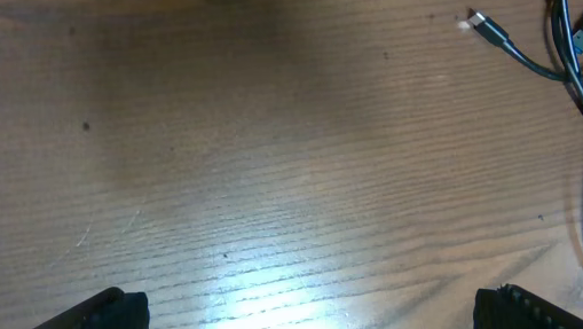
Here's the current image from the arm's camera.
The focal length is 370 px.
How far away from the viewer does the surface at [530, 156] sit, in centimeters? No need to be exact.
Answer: 24 cm.
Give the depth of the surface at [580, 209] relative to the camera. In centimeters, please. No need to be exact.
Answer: 25 cm.
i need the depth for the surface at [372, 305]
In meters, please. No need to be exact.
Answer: 0.22 m.
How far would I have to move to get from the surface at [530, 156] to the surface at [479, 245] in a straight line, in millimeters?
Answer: 70 mm.
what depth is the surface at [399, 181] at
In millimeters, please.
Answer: 221 mm.
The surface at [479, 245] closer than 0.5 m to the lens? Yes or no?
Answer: Yes.
